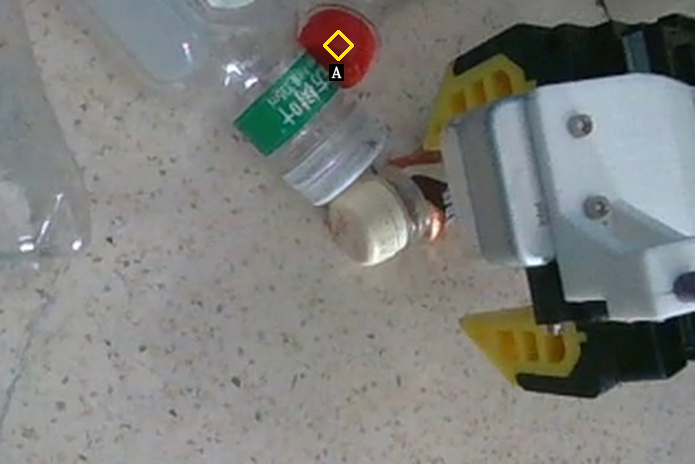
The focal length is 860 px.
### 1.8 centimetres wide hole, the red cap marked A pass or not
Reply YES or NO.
NO

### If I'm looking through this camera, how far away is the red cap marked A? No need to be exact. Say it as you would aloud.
thirty-three centimetres

